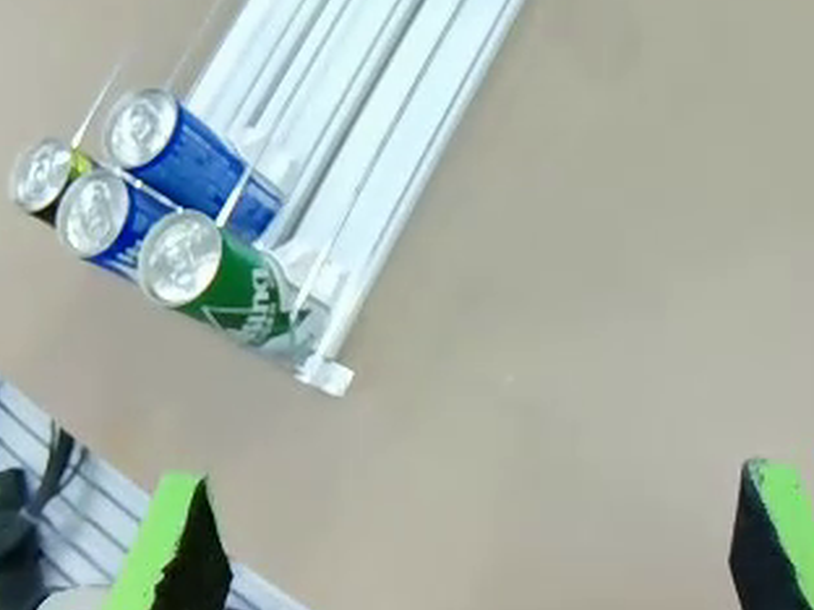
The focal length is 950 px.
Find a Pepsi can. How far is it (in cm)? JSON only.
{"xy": [160, 142], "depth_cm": 50.4}
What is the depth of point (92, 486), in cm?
76.7
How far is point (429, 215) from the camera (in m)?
0.60
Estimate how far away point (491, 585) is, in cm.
50.7
